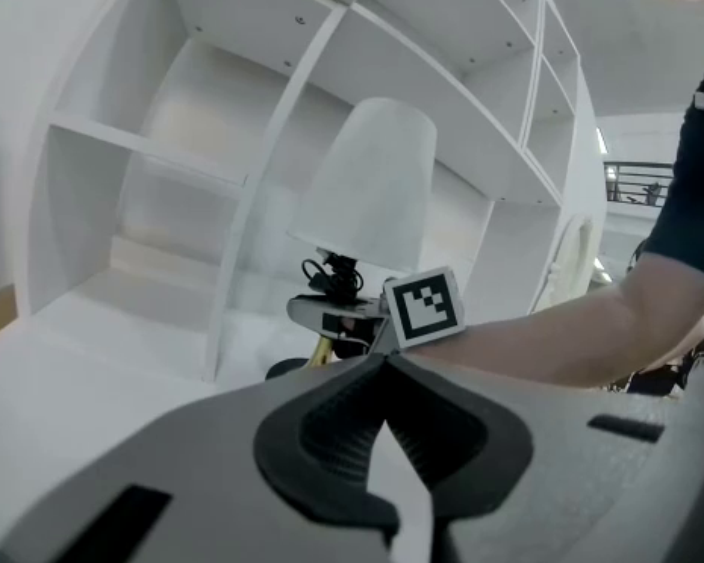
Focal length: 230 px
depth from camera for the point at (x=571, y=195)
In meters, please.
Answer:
0.940m.
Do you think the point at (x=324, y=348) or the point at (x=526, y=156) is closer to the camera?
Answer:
The point at (x=324, y=348).
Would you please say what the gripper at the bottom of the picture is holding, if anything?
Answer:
It doesn't appear to be holding anything
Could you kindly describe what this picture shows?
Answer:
A gripper with black fingers faces a white shelving unit with a white lamp in front of it, while a person's arm reaches in from the right.
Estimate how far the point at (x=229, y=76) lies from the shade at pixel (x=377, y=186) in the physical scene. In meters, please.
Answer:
0.432m.
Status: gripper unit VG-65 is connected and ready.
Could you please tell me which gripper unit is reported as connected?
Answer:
The connected gripper unit is VG-65.
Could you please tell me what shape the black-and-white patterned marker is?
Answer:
Square
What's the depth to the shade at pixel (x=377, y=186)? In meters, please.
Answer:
0.201m.
